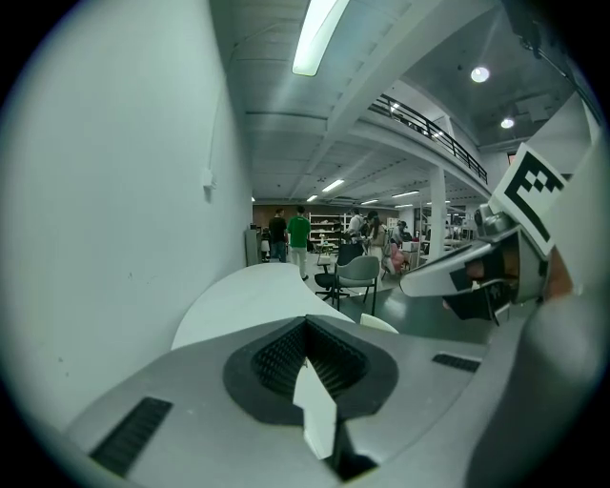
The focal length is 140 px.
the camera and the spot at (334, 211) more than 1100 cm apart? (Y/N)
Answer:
N
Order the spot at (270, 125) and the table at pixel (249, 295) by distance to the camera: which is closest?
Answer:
the table at pixel (249, 295)
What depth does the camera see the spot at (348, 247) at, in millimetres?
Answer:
roughly 2324 mm
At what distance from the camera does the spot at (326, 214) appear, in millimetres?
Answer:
roughly 4945 mm
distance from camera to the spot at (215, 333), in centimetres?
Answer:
roughly 37 cm
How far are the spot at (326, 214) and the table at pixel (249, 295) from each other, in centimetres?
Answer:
roughly 463 cm
